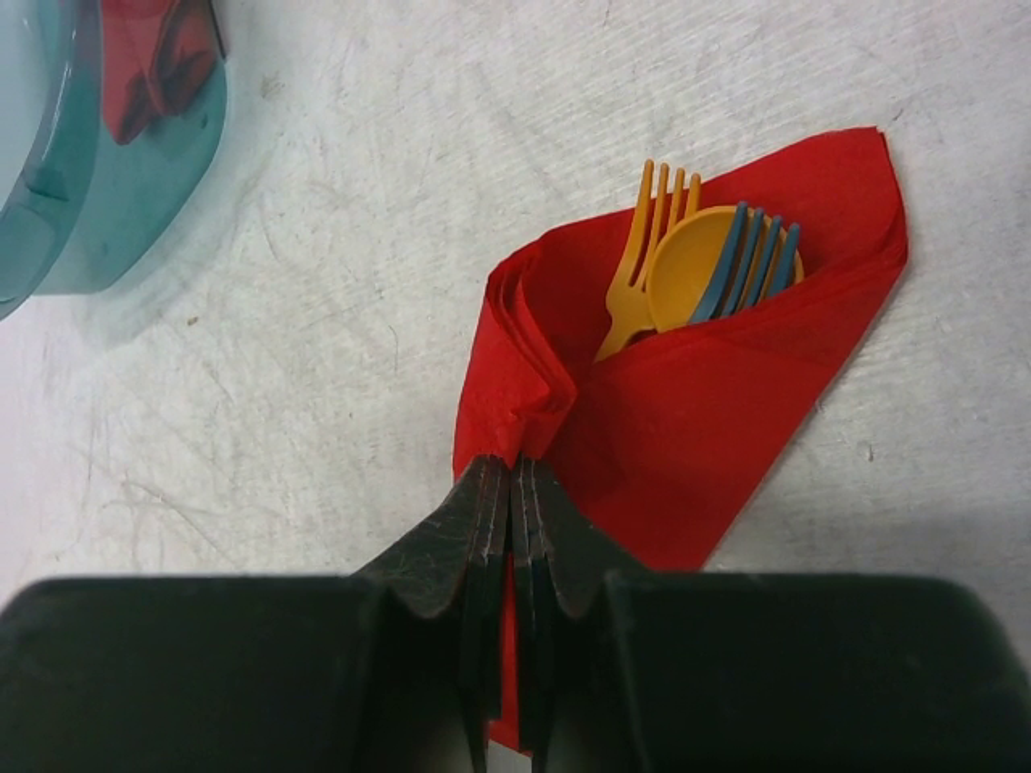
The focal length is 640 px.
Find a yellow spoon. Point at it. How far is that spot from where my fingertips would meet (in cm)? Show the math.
Where the fingertips would meet: pixel (499, 464), depth ~ 14.9 cm
Yellow spoon: pixel (685, 261), depth ~ 17.1 cm
Forward = object depth - fingertip depth = 17.1 - 14.9 = 2.2 cm
Right of the fingertips ~ 5.0 cm
Down from the fingertips ~ -5.2 cm
Distance = sqrt(forward**2 + right**2 + down**2) = sqrt(2.2**2 + 5.0**2 + (-5.2)**2) = 7.5 cm
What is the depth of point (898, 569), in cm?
15.5
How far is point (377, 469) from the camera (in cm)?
26.0
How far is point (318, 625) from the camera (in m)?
0.03
